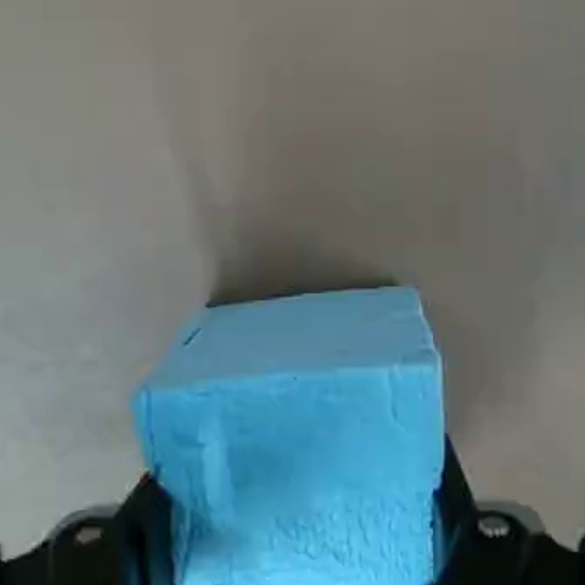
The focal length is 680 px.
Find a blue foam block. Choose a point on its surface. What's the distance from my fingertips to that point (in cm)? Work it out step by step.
Where the fingertips would meet: pixel (314, 456), depth ≈ 15.6 cm
Blue foam block: pixel (289, 416), depth ≈ 12.2 cm
Ahead = object depth - fingertip depth = 12.2 - 15.6 = -3.4 cm
Right of the fingertips ≈ -0.3 cm
Down from the fingertips ≈ -1.9 cm
Distance = √(ahead² + right² + down²) = √((-3.4)² + (-0.3)² + (-1.9)²) = 3.9 cm
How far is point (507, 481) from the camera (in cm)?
19.7
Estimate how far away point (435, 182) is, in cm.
18.0
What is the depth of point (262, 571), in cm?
12.5
